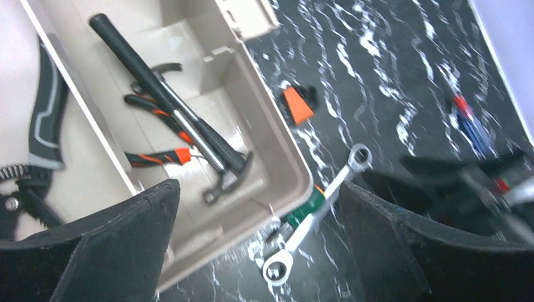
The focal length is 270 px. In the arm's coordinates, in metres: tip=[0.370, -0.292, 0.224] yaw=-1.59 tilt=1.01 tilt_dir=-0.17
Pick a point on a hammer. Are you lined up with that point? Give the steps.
Hammer: at (232, 167)
Spot straight below the gripper: (223, 185)
Gap right in the picture: about 0.011 m
Gap up in the picture: about 0.023 m
Picture right, in the arm's axes = (cos(yaw), sin(yaw)) = (cos(-1.59), sin(-1.59)) = (-0.019, -1.000)
Picture up, in the arm's axes = (-sin(yaw), cos(yaw)) = (1.000, -0.019)
Move = gap right * picture right + gap up * picture up = 0.011 * (-0.019, -1.000) + 0.023 * (1.000, -0.019) = (0.023, -0.011) m
New position = tip + move = (0.370, -0.292) + (0.023, -0.011) = (0.393, -0.303) m
Length of the move = sqrt(0.023^2 + (-0.011)^2) = 0.025 m
Lined up (within 0.02 m)? 0.025 >= 0.02, so no
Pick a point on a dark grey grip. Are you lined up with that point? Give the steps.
Dark grey grip: at (50, 99)
Spot straight below the gripper: (223, 185)
Gap right in the picture: about -0.138 m
Gap up in the picture: about 0.061 m
Picture right, in the arm's axes = (cos(yaw), sin(yaw)) = (cos(-1.59), sin(-1.59)) = (-0.019, -1.000)
Picture up, in the arm's axes = (-sin(yaw), cos(yaw)) = (1.000, -0.019)
Move = gap right * picture right + gap up * picture up = -0.138 * (-0.019, -1.000) + 0.061 * (1.000, -0.019) = (0.064, 0.137) m
New position = tip + move = (0.370, -0.292) + (0.064, 0.137) = (0.434, -0.155) m
Length of the move = sqrt(0.064^2 + 0.137^2) = 0.151 m
Lined up (within 0.02 m)? 0.151 >= 0.02, so no
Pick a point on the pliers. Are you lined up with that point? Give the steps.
Pliers: at (179, 155)
Spot straight below the gripper: (223, 185)
Gap right in the picture: about -0.054 m
Gap up in the picture: about 0.036 m
Picture right, in the arm's axes = (cos(yaw), sin(yaw)) = (cos(-1.59), sin(-1.59)) = (-0.019, -1.000)
Picture up, in the arm's axes = (-sin(yaw), cos(yaw)) = (1.000, -0.019)
Move = gap right * picture right + gap up * picture up = -0.054 * (-0.019, -1.000) + 0.036 * (1.000, -0.019) = (0.037, 0.053) m
New position = tip + move = (0.370, -0.292) + (0.037, 0.053) = (0.407, -0.239) m
Length of the move = sqrt(0.037^2 + 0.053^2) = 0.065 m
Lined up (within 0.02 m)? 0.065 >= 0.02, so no
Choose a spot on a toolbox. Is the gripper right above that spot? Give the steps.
Toolbox: at (191, 33)
Spot straight below the gripper: (223, 185)
Gap right in the picture: about -0.045 m
Gap up in the picture: about 0.199 m
Picture right, in the arm's axes = (cos(yaw), sin(yaw)) = (cos(-1.59), sin(-1.59)) = (-0.019, -1.000)
Picture up, in the arm's axes = (-sin(yaw), cos(yaw)) = (1.000, -0.019)
Move = gap right * picture right + gap up * picture up = -0.045 * (-0.019, -1.000) + 0.199 * (1.000, -0.019) = (0.200, 0.041) m
New position = tip + move = (0.370, -0.292) + (0.200, 0.041) = (0.570, -0.251) m
Length of the move = sqrt(0.200^2 + 0.041^2) = 0.204 m
Lined up (within 0.02 m)? 0.204 >= 0.02, so no
